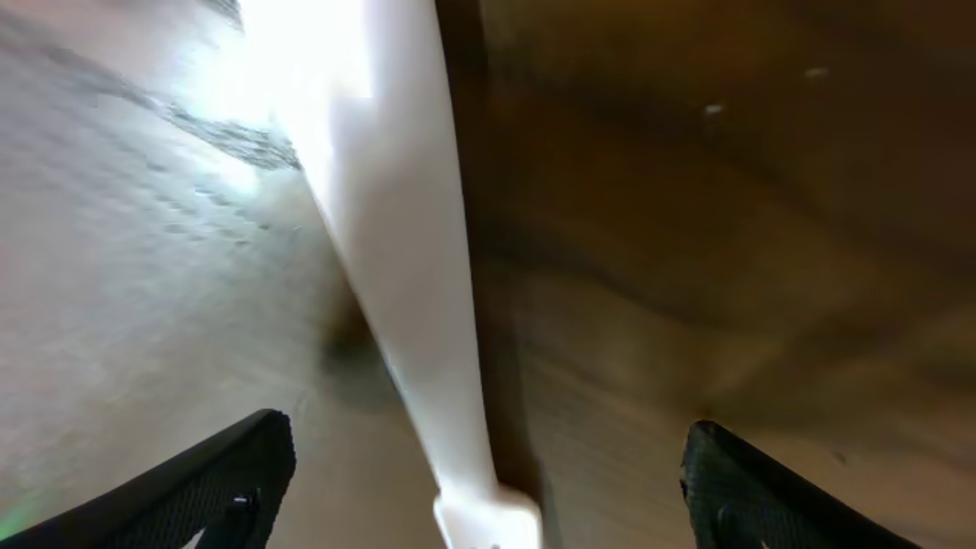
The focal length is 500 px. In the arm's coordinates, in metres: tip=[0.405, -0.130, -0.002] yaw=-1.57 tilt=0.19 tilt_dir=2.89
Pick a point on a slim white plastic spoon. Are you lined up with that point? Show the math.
Slim white plastic spoon: pixel (351, 54)
Where the gripper would land: (483, 429)
Gap right in the image ≈ -0.016 m
Gap up in the image ≈ 0.071 m
Image right, in the arm's axes = (cos(yaw), sin(yaw)) = (cos(-1.57), sin(-1.57)) = (0.001, -1.000)
Image up, in the arm's axes = (-sin(yaw), cos(yaw)) = (1.000, 0.001)
Move = gap right · image right + gap up · image up = -0.016 · (0.001, -1.000) + 0.071 · (1.000, 0.001) = (0.071, 0.016) m
Goal = tip + move = (0.405, -0.130) + (0.071, 0.016) = (0.476, -0.114) m
Distance to move = √(0.071² + 0.016²) = 0.073 m
Lined up (within 0.02 m)? 0.073 ≥ 0.02, so no
